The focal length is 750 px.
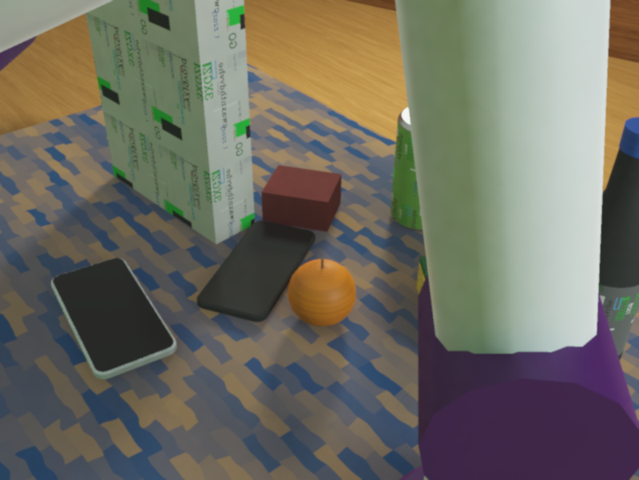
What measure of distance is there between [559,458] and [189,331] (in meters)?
0.405

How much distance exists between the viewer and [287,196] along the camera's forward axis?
2.599 ft

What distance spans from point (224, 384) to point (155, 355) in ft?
0.221

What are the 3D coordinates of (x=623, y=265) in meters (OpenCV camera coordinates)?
(0.219, 0.018, 0.538)

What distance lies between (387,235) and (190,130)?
0.235 m

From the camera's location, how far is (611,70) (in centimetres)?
269.5

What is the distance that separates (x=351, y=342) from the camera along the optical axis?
667 mm

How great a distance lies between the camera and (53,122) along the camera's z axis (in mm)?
1008

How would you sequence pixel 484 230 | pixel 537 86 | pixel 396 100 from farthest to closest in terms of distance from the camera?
pixel 396 100, pixel 484 230, pixel 537 86

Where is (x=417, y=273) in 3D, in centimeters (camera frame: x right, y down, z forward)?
(9.8, 3.3, 74.9)

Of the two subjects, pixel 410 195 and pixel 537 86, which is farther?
pixel 410 195

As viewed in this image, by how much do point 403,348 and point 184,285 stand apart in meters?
0.223

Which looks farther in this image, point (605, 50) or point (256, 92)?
point (256, 92)

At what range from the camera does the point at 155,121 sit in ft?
2.520

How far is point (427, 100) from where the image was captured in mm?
279

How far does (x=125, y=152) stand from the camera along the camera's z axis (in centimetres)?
84.7

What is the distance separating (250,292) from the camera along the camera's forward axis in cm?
70.9

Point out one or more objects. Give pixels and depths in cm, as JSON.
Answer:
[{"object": "phone", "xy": [256, 271], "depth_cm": 73.5}, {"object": "block", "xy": [301, 198], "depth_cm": 78.9}]
